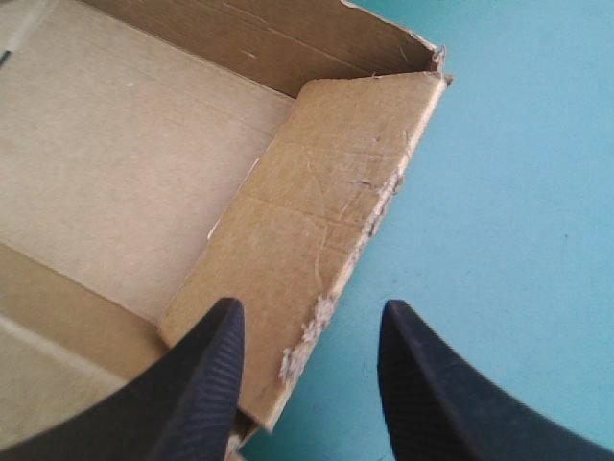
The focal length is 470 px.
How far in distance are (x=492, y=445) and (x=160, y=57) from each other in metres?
0.309

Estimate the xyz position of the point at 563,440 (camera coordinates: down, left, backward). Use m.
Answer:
(0.032, -0.035, -0.065)

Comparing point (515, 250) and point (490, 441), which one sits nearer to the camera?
point (490, 441)

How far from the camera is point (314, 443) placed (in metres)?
0.283

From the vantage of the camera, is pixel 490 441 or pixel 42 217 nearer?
pixel 490 441

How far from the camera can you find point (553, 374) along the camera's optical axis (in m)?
0.292

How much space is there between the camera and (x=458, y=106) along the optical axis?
1.085ft

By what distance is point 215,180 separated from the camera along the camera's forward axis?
0.299m

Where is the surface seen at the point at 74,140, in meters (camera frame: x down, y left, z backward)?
(-0.042, 0.146, -0.300)

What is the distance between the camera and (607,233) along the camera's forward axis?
311 mm

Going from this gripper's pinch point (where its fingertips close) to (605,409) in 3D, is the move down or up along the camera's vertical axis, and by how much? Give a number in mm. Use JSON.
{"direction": "down", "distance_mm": 89}

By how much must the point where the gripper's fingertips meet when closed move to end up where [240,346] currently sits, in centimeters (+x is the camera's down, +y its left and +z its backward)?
(0.1, 1.7, 0.9)

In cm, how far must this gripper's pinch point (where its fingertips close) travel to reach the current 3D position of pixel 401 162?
9.8

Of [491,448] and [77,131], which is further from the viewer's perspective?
[77,131]

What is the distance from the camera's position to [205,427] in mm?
84

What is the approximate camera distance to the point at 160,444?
61 millimetres

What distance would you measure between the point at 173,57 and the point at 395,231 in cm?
18.7

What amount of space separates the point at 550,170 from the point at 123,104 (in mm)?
285

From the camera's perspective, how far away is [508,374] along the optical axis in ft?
0.957

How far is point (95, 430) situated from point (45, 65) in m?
0.308

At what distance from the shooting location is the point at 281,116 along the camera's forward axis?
0.311 metres

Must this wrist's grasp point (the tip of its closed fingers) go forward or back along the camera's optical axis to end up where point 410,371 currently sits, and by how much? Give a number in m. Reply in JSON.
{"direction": "back", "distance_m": 0.031}

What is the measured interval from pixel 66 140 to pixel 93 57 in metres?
0.059

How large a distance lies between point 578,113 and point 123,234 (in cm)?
31.2

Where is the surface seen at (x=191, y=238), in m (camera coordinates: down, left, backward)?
(0.019, 0.070, -0.291)
